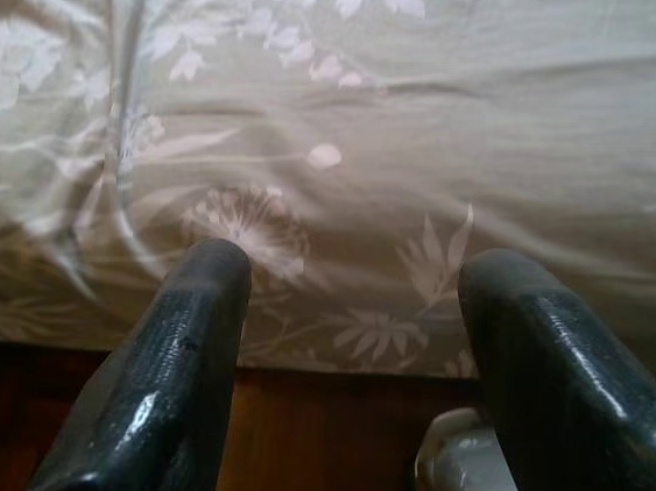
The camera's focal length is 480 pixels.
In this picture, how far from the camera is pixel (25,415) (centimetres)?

Roughly 79.7 cm from the viewpoint.

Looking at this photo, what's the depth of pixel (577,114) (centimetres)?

That's 29.1 cm.

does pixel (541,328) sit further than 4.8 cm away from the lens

yes

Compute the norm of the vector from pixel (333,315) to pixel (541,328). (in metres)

About 0.273 m, straight-line.

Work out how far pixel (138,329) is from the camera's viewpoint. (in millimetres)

Approximately 65 mm.

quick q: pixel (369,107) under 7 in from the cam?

no

